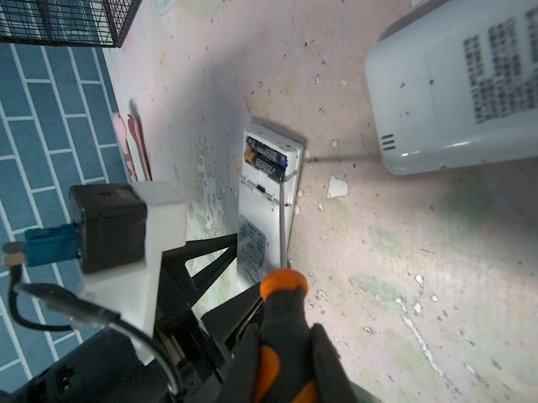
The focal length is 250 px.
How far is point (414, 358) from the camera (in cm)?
14.2
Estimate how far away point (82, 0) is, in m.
0.468
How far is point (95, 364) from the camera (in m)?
0.139
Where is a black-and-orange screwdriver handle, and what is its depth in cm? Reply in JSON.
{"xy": [285, 384], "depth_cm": 6.5}
